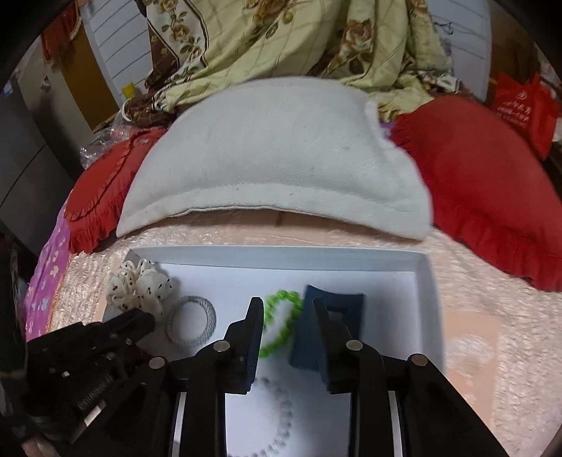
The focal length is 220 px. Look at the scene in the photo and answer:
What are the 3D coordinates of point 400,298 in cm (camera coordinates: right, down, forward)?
(10.8, 4.5, 17.4)

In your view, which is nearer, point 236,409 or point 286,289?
point 236,409

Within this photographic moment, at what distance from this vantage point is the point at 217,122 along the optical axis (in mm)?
211

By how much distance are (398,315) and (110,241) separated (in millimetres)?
435

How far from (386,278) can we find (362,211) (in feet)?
0.22

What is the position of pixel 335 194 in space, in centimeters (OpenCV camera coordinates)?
(4.6, -4.8, 18.1)

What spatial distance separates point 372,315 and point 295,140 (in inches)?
6.74

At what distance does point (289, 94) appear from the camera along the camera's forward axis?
0.21 m

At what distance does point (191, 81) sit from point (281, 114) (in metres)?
0.57

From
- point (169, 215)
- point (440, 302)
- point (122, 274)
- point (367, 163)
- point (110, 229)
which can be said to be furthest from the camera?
point (110, 229)

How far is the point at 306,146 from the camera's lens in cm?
17.8

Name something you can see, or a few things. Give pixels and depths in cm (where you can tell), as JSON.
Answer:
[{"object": "grey woven bracelet", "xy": [191, 321]}, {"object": "floral blanket", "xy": [298, 42]}, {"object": "blue hair clip", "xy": [337, 312], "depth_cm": 15.8}, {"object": "white tray", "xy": [281, 253], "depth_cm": 19.5}, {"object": "green bead bracelet", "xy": [282, 321]}]

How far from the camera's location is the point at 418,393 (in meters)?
0.05

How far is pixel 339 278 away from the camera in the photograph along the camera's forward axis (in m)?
0.20

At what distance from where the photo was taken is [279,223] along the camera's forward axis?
24.8 cm

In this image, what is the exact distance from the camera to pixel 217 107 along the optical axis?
228 millimetres

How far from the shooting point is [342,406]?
0.14 meters

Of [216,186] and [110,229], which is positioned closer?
[216,186]
